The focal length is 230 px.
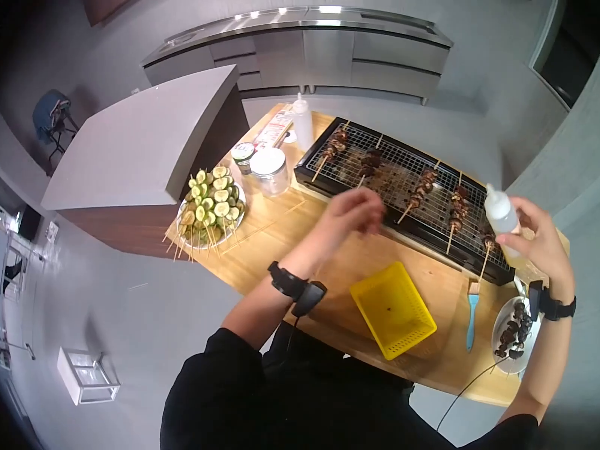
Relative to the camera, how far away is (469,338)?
374 mm

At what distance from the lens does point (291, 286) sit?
380 millimetres

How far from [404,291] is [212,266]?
42.9 centimetres

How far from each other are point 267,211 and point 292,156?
192mm

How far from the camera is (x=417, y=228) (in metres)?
0.503

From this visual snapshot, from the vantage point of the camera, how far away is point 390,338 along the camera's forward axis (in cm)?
41.5

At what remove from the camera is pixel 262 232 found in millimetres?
555

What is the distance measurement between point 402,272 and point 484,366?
1.180ft

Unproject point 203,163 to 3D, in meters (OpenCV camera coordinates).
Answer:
(-0.305, -0.193, 0.662)

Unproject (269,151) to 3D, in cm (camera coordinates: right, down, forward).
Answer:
(-7.5, -17.7, 53.8)

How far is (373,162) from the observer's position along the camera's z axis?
0.506 m

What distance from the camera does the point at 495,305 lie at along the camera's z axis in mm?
398

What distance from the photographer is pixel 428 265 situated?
0.454 metres

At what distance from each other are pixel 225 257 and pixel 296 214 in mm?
203

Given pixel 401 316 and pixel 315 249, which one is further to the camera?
pixel 401 316

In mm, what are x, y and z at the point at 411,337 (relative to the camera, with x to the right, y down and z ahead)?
(213, 220, 371)

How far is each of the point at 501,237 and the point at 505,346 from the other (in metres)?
0.321

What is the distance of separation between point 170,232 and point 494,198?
73.0 cm

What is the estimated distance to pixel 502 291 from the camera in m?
0.415

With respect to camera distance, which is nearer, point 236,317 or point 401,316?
point 236,317
